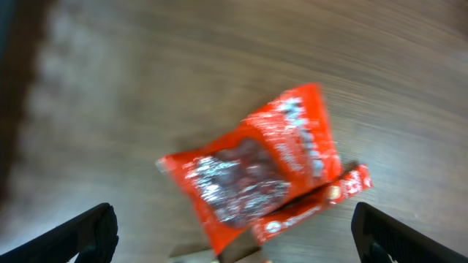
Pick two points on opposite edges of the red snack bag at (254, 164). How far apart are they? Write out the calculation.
Real span ≈ 15.3 cm
Endpoints: (193, 203), (327, 118)
Span in pixels = √((327 - 193)² + (203 - 118)²) = 159 px
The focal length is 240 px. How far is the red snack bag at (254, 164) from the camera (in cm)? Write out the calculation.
Distance = focal length · real span / span in pixels = 240 · 15.3 / 159 = 23.1 cm
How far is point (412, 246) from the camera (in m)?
0.064
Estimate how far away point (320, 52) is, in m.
0.260
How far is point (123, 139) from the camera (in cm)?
22.6
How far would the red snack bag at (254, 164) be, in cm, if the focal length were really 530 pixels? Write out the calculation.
Distance = focal length · real span / span in pixels = 530 · 15.3 / 159 = 51.0 cm
